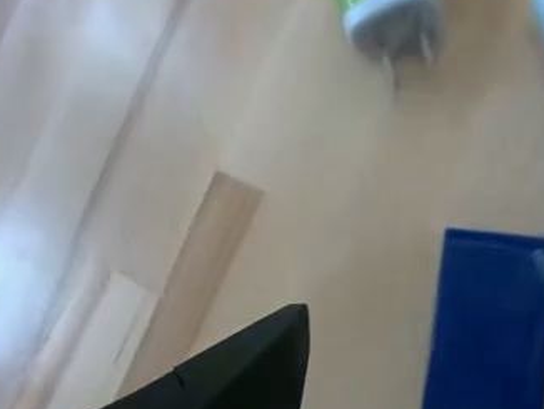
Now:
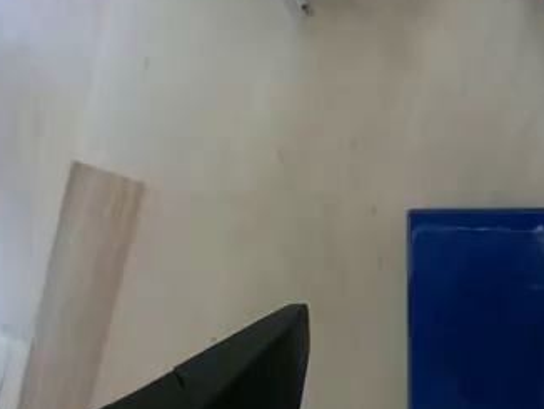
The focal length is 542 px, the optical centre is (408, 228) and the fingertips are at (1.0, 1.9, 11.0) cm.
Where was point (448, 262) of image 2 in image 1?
[468, 269]
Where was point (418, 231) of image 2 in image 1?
[449, 243]
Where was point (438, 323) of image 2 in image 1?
[455, 311]
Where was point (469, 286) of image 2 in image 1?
[481, 287]
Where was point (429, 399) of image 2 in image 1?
[441, 370]
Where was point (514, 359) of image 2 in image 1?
[508, 347]
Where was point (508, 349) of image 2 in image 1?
[504, 339]
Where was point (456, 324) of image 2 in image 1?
[468, 314]
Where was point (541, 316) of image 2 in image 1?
[531, 316]
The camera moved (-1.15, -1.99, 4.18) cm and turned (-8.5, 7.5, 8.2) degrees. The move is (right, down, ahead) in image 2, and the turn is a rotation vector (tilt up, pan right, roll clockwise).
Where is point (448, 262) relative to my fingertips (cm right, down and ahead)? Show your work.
Same point in image 1: (468, 269)
Lens distortion: small
Corrected for the turn = (468, 269) rotated by (8.5, -7.5, -8.2) degrees = (396, 185)
Parallax in y = 185 − 262 = -77 px
Pixels from centre = 185 − 228 = -43 px
Depth = (focal length × move down − pixels from centre × move ahead) ÷ parallax = (542 × (-1.99) − (-43) × 4.18) ÷ (-77) = (-1078.58 − (-179.74)) ÷ (-77) = -898.84 ÷ (-77) = 11.7 cm
Right of the camera = (x − centre x) × depth ÷ focal length = (448 − 408) × 11.7 ÷ 542 = 0.9 cm
Down from the camera = (y − centre y) × depth ÷ focal length = (262 − 228) × 11.7 ÷ 542 = 0.7 cm
From the fingertips = (right, down, depth) − fingertips = (0.9, 0.7, 11.7) − (1.0, 1.9, 11.0) = (-0.1, -1.2, 0.7) cm
Would the fingertips close on that exact spot? maybe
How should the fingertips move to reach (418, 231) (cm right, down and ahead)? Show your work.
Same point in image 1: (449, 243)
Lens distortion: small
Corrected for the turn = (449, 243) rotated by (8.5, -7.5, -8.2) degrees = (374, 162)
Parallax in y = 162 − 231 = -69 px
Pixels from centre = 162 − 228 = -66 px
Depth = (focal length × move down − pixels from centre × move ahead) ÷ parallax = (542 × (-1.99) − (-66) × 4.18) ÷ (-69) = (-1078.58 − (-275.88)) ÷ (-69) = -802.7 ÷ (-69) = 11.6 cm
Right of the camera = (x − centre x) × depth ÷ focal length = (418 − 408) × 11.6 ÷ 542 = 0.2 cm
Down from the camera = (y − centre y) × depth ÷ focal length = (231 − 228) × 11.6 ÷ 542 = 0.1 cm
From the fingertips = (right, down, depth) − fingertips = (0.2, 0.1, 11.6) − (1.0, 1.9, 11.0) = (-0.8, -1.8, 0.6) cm
Would the fingertips close on that exact spot? maybe
